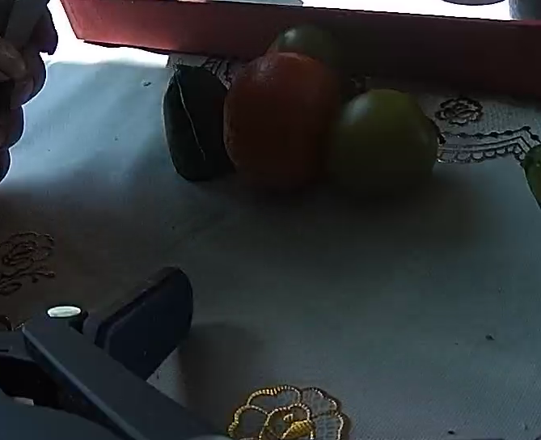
1. Can you tell how far the surface at (x=7, y=292) is from the camera? [cm] Use a full sentence.
Looking through the camera, the surface at (x=7, y=292) is about 20.1 cm away.
2. Depth estimate for the surface at (x=168, y=241), please. [cm] Use a full sentence.
The depth of the surface at (x=168, y=241) is 20.4 cm.
3. Depth of the surface at (x=232, y=33) from the viewer? [cm] Use a full sentence.
Measured from the camera, the surface at (x=232, y=33) is 26.9 cm away.
